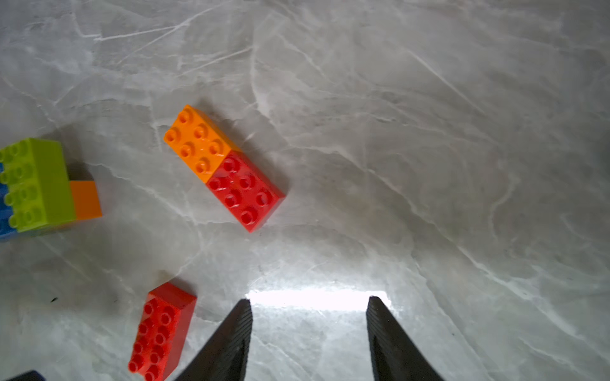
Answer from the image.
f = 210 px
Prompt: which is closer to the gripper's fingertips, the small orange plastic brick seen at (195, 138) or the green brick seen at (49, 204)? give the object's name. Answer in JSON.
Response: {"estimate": "small orange plastic brick"}

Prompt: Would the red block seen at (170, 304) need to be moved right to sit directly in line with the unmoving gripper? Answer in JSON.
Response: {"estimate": true}

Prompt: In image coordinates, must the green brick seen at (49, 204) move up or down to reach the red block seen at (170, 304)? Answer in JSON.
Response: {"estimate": "down"}

